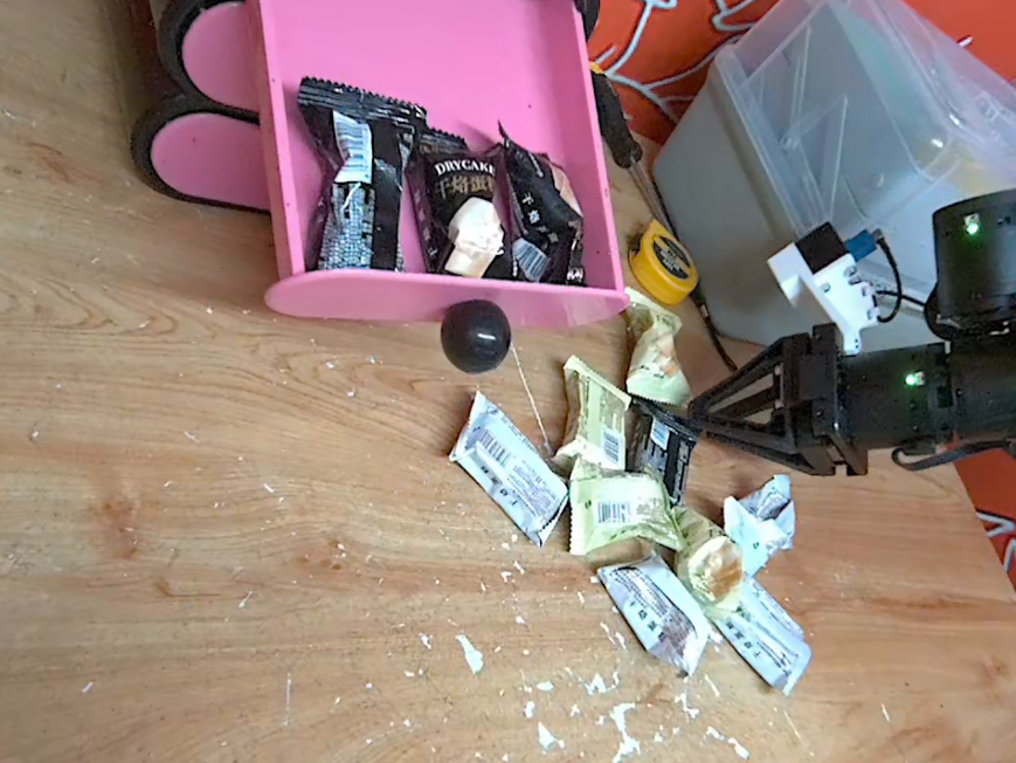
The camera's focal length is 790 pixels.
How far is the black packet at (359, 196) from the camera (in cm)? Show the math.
Real size: about 6.9 cm
Edges: (358, 267), (361, 89)
Size in pixels = sqrt((361 - 358)^2 + (267 - 89)^2) = 178 px
Distance from the camera = focal length * real size / size in pixels = 790 * 6.9 / 178 = 30.6 cm
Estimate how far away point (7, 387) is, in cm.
31.3
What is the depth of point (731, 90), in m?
0.618
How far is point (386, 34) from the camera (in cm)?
35.1
